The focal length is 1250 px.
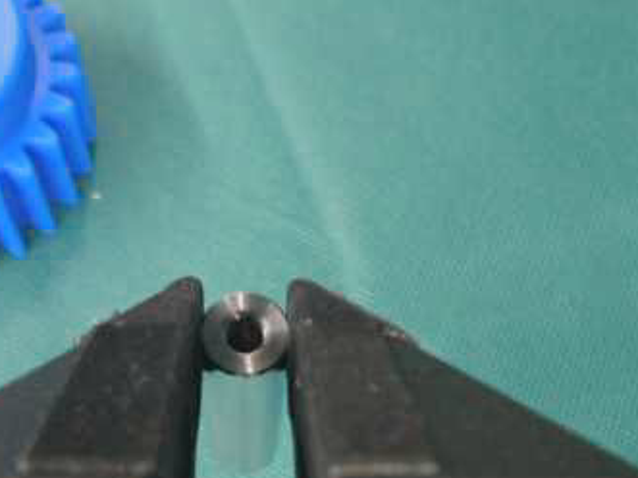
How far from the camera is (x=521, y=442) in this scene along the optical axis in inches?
4.02

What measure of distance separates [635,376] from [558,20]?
0.102 metres

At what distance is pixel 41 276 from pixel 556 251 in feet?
0.413

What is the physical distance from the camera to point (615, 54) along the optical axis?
0.336 meters

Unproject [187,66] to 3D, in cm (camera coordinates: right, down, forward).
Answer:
(-3.5, -4.6, 33.4)

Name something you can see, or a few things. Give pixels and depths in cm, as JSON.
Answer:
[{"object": "silver shaft", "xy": [245, 334], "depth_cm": 14.5}]

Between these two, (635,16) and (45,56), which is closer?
(45,56)

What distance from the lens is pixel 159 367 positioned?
4.68 inches

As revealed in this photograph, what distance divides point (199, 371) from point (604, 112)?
0.685ft

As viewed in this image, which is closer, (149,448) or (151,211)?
(149,448)

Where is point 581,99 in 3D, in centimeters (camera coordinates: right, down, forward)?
(6.7, -3.6, 32.9)

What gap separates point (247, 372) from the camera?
0.461ft

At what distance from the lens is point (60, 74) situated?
0.294 metres

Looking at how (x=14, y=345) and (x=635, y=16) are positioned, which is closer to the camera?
(x=14, y=345)

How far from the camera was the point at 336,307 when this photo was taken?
0.139 metres

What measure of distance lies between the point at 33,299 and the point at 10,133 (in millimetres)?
43

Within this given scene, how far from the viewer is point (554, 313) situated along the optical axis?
301 mm

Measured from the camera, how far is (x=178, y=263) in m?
0.306
